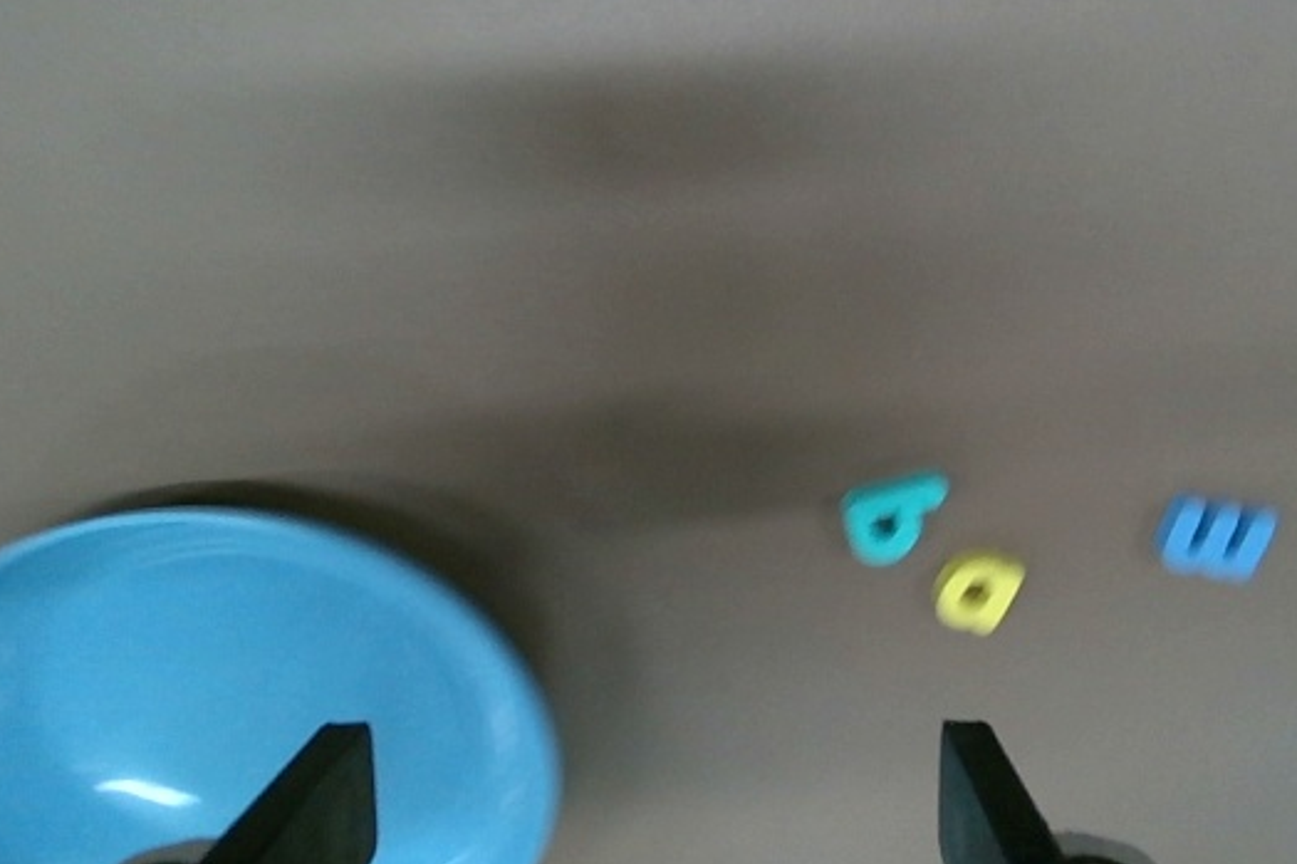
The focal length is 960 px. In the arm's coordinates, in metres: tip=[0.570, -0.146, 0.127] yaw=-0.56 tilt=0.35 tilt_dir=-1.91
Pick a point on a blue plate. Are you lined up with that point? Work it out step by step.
Blue plate: pixel (127, 672)
Going straight down, the gripper lands at: (648, 399)
Offset right in the picture ~ -0.170 m
Offset up in the picture ~ -0.083 m
Picture right, in the arm's axes = (cos(yaw), sin(yaw)) = (cos(-0.56), sin(-0.56)) = (0.847, -0.531)
Picture up, in the arm's axes = (-sin(yaw), cos(yaw)) = (0.531, 0.847)
Move = offset right * picture right + offset up * picture up = -0.170 * (0.847, -0.531) + (-0.083) * (0.531, 0.847) = (-0.188, 0.020) m
New position = tip + move = (0.570, -0.146) + (-0.188, 0.020) = (0.382, -0.126) m
Length of the move = sqrt((-0.188)**2 + 0.020**2) = 0.189 m
Lined up (within 0.02 m)? 0.189 >= 0.02, so no
